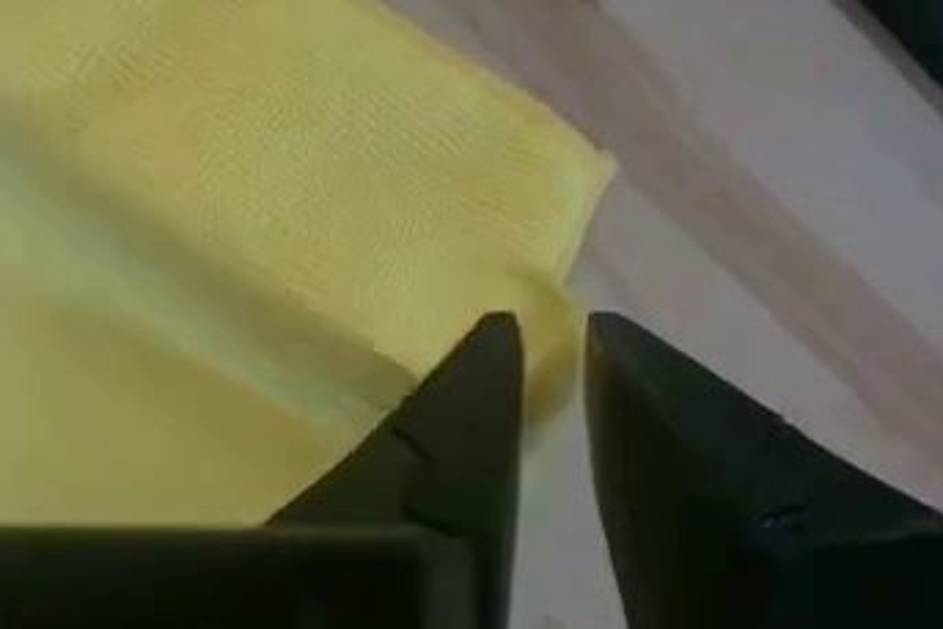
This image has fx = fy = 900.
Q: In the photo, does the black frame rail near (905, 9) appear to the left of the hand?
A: no
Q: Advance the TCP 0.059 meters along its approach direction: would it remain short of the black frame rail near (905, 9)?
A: yes
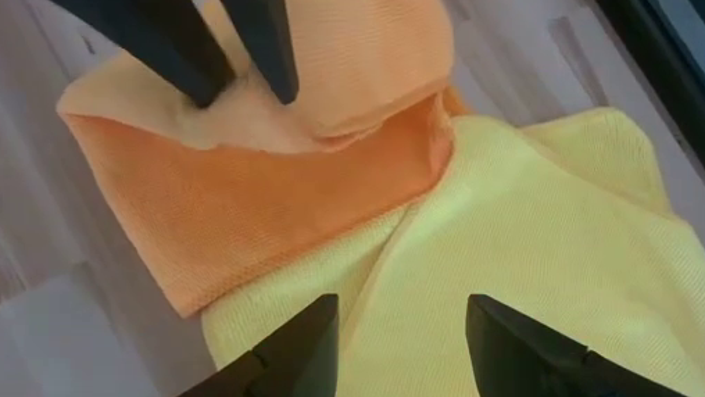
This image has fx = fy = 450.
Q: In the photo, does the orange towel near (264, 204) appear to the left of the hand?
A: yes
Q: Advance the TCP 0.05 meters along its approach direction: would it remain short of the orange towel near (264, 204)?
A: yes
